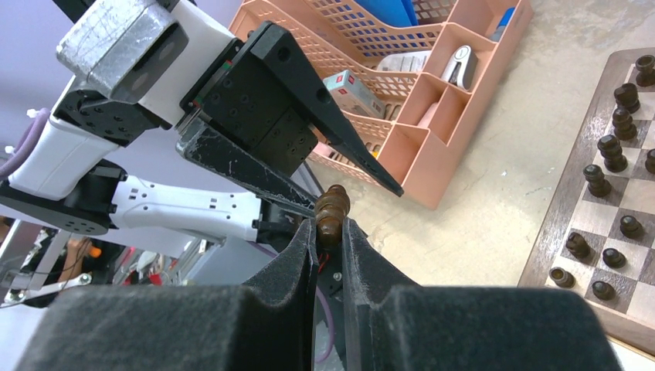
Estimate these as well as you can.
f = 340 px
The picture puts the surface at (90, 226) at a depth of 43.6 centimetres.
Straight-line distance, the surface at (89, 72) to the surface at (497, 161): 43.5 centimetres.
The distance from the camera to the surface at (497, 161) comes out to 43.6 centimetres.
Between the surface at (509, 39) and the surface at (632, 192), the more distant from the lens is the surface at (509, 39).
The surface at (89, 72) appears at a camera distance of 12.6 centimetres.
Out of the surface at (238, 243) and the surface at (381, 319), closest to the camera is the surface at (381, 319).
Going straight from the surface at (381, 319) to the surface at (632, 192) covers 37.9 centimetres.
